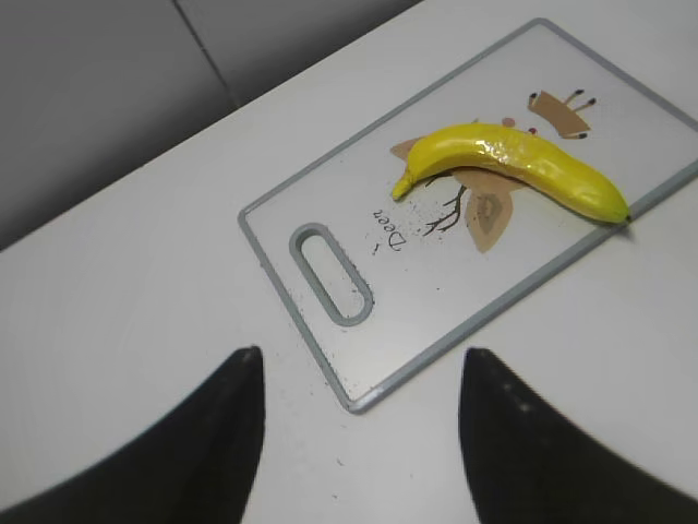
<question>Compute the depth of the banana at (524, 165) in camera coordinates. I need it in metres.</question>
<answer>0.425 m</answer>
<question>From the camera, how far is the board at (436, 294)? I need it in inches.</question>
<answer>16.7 in</answer>
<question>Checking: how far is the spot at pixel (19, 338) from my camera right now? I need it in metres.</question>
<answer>0.522 m</answer>
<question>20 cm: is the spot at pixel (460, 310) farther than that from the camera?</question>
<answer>yep</answer>
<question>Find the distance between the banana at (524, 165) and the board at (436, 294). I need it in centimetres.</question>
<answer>12.3 cm</answer>
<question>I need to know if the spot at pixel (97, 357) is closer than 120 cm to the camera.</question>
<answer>yep</answer>
